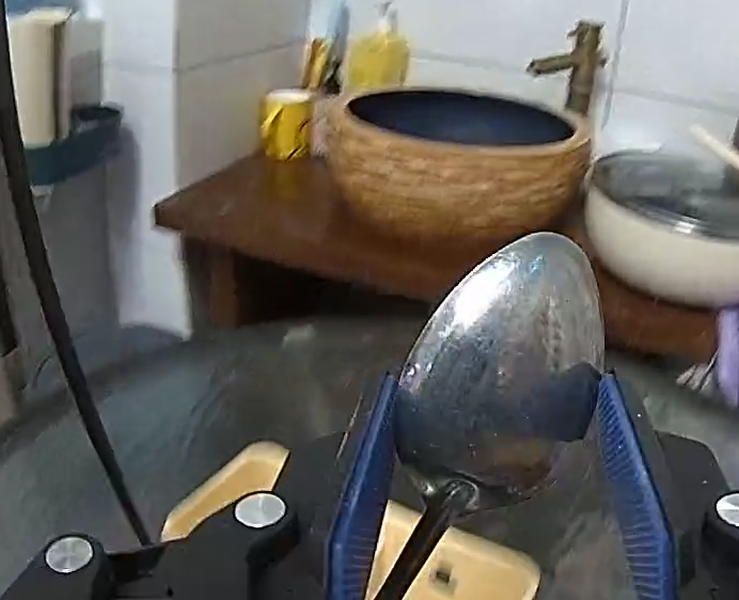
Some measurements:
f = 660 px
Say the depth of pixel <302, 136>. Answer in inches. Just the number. 44.8
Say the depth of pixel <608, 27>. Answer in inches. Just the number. 39.2
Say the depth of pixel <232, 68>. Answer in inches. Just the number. 40.5
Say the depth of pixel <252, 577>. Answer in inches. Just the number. 2.9
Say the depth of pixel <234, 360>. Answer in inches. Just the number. 24.9
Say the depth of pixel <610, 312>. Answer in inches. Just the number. 29.0
